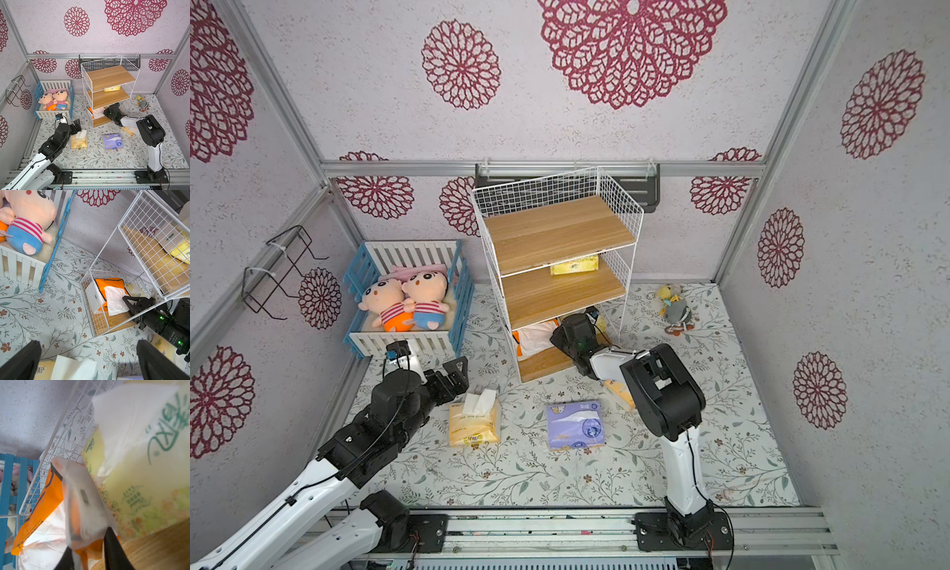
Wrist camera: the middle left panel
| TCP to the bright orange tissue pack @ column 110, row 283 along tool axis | 284 mm |
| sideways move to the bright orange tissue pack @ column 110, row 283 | Right 66 mm |
